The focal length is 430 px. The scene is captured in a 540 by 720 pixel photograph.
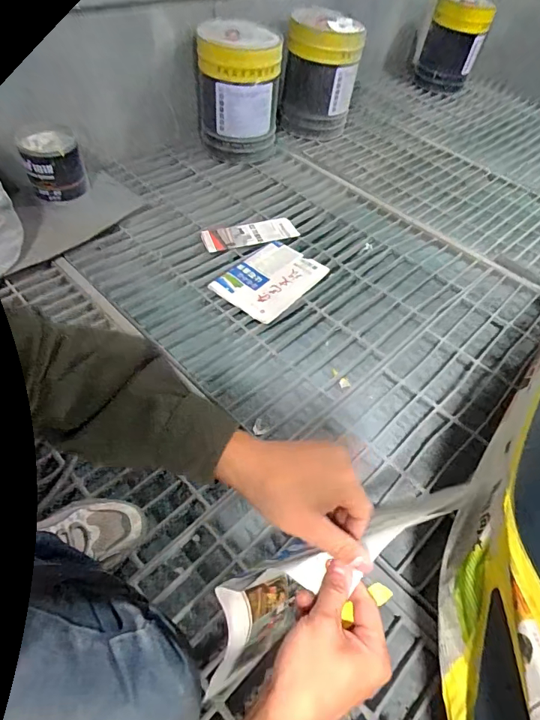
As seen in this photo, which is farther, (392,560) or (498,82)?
(498,82)

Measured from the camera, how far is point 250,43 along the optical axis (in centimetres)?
122.7

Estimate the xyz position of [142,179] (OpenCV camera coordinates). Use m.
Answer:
(-0.386, -0.548, 1.300)

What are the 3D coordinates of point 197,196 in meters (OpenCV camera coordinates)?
(-0.220, -0.497, 1.299)

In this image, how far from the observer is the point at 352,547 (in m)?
0.333

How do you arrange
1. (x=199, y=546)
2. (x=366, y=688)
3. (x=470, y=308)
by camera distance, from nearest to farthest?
1. (x=366, y=688)
2. (x=199, y=546)
3. (x=470, y=308)

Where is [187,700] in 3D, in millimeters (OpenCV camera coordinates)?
(-59, 245, 309)

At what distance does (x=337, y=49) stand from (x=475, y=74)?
1.073 m

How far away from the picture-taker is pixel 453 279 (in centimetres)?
122.1

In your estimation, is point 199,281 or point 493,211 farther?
point 493,211

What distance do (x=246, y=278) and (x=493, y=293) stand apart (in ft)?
2.255

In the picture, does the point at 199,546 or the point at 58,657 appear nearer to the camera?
the point at 58,657

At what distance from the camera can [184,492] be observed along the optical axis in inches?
29.56

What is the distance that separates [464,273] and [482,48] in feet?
4.697

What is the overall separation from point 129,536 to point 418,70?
2.341 meters

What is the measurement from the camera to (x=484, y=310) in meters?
1.154

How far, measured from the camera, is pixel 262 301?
42.02 inches

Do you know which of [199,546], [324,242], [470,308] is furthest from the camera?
[324,242]

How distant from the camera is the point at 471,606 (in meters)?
0.422

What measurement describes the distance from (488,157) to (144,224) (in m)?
1.444

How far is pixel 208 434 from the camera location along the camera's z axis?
0.346 m

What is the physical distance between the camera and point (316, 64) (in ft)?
4.590

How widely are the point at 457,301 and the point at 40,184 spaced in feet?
3.703
